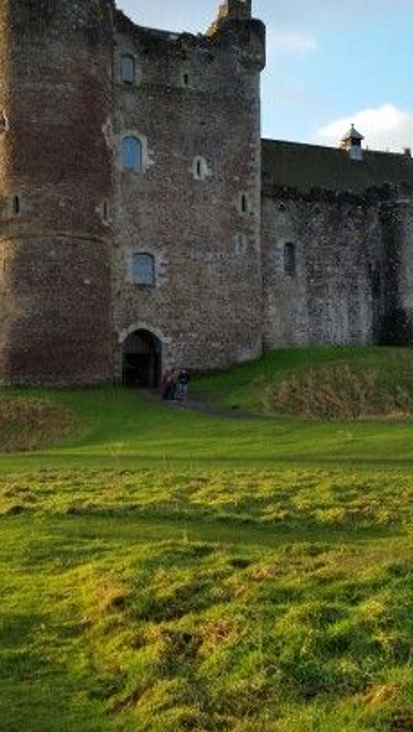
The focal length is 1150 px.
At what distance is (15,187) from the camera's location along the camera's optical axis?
1782 inches

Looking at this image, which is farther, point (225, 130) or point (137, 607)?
point (225, 130)

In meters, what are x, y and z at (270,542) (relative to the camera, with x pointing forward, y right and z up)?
(16.73, 0.92, -2.55)

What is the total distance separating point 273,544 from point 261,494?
425 cm

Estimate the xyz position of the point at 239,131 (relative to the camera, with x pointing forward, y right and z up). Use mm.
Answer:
(52316, 1512, 10678)

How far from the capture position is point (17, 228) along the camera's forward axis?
4516cm

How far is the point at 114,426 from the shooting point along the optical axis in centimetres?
3834

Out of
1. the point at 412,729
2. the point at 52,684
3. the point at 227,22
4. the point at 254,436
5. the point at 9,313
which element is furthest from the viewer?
the point at 227,22

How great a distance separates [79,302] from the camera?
149ft

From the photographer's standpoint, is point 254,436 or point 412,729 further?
point 254,436

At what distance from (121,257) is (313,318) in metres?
11.8

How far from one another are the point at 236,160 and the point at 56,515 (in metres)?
34.7

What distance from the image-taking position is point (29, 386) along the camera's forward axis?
44.1m

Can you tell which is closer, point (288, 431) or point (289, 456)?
point (289, 456)

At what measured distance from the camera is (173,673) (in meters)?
11.1

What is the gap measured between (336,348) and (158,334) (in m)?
7.95

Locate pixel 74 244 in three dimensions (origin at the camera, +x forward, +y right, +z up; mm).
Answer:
(45643, -5221, 4799)

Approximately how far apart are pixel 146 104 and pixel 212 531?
3564 cm

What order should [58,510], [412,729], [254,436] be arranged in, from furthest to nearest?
[254,436] → [58,510] → [412,729]

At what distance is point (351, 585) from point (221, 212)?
39.7 metres

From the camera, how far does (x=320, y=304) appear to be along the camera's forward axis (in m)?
56.5

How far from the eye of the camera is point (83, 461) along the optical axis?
2927 cm

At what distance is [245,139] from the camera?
172 ft
